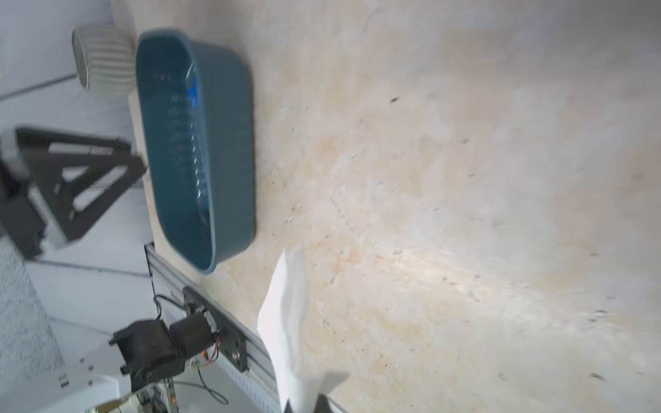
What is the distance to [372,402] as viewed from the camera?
1.018ft

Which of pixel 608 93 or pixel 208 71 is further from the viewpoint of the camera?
pixel 208 71

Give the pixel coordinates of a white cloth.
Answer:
(286, 319)

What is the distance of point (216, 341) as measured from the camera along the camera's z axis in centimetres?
49.8

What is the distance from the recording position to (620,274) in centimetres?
16.9

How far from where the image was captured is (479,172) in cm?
20.3

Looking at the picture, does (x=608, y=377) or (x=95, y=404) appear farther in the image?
(x=95, y=404)

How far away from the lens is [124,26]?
50.5cm

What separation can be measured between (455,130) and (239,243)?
0.253 meters

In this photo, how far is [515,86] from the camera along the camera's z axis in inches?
7.19

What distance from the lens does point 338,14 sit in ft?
0.805

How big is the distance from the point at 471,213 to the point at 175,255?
558 mm

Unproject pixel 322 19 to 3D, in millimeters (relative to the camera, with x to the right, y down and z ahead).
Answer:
(-8, -136, 256)

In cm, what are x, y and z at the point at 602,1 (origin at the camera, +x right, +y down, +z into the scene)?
(12.1, -8.6, 15.6)

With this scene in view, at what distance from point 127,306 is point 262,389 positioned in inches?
17.20

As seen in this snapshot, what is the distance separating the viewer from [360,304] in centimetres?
29.3

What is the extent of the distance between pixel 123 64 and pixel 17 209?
366 mm

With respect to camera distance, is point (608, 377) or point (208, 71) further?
point (208, 71)
